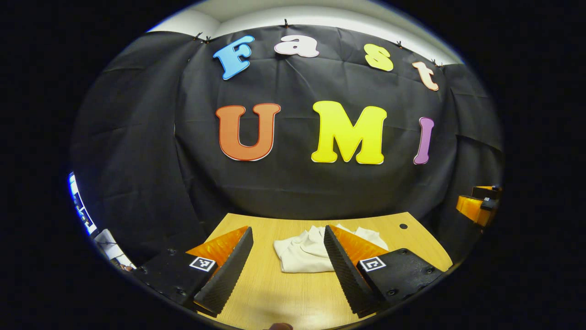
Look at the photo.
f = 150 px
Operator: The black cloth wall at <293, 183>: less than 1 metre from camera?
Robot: Yes
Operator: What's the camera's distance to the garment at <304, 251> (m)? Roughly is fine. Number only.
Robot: 0.42
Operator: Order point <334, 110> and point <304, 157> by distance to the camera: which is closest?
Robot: point <334, 110>
